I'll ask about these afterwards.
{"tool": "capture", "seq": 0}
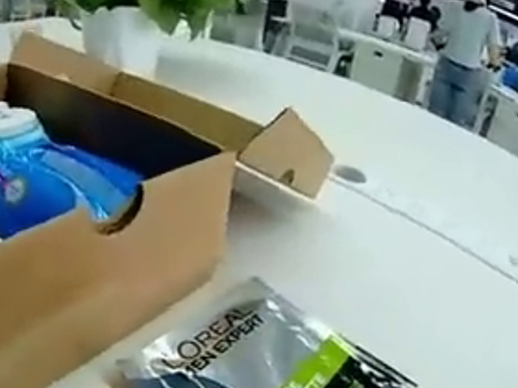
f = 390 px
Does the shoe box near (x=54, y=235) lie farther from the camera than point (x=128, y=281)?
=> no
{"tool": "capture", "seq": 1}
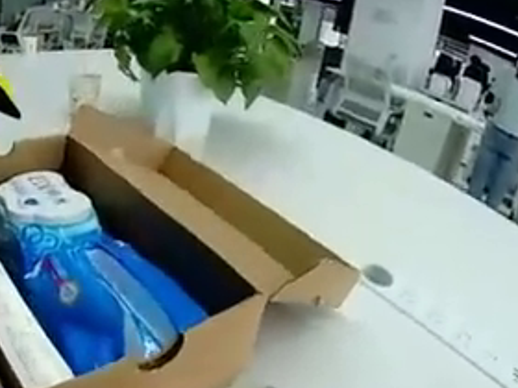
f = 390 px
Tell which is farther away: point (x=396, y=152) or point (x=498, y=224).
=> point (x=396, y=152)
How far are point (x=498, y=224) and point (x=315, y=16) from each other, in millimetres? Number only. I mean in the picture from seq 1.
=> 5685
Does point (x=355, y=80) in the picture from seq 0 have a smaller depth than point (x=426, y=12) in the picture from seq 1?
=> yes
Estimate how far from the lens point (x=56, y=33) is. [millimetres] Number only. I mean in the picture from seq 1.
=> 4816
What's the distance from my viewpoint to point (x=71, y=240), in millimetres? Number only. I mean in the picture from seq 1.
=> 279
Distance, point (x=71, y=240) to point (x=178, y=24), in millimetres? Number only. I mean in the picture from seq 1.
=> 437
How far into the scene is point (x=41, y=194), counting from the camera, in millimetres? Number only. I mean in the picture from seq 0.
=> 190
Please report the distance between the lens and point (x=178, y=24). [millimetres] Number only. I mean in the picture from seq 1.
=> 583
